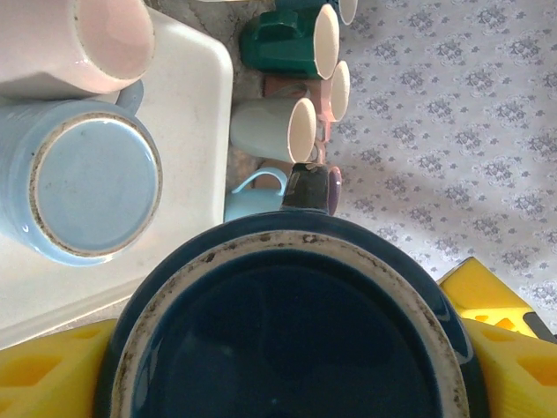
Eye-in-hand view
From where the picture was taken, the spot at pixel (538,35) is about 62.8 cm away.
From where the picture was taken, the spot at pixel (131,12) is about 19.1 cm away.
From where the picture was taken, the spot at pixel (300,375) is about 7.1 cm away.
